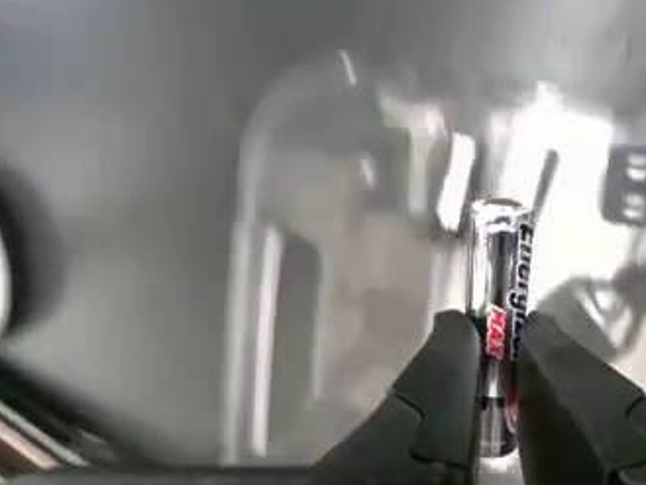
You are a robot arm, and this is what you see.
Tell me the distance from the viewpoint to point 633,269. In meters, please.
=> ~0.210 meters
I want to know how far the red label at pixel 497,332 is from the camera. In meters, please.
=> ~0.093 meters
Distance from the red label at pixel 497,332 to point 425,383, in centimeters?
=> ~2.3 centimeters
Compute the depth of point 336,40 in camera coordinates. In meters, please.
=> ~0.262 meters
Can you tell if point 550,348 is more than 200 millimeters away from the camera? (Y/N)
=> N
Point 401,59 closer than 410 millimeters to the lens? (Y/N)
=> Y
